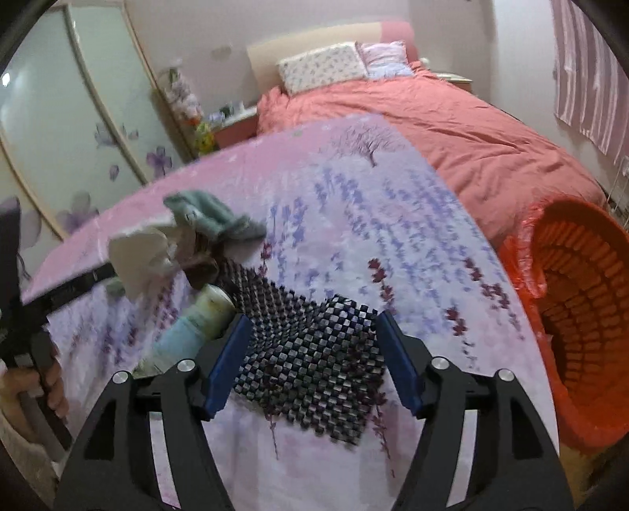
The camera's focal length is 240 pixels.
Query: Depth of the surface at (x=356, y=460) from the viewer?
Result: ~9.0 centimeters.
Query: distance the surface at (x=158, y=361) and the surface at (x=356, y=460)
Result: ~12.2 centimeters.
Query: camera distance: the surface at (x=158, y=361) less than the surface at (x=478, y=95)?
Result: Yes.
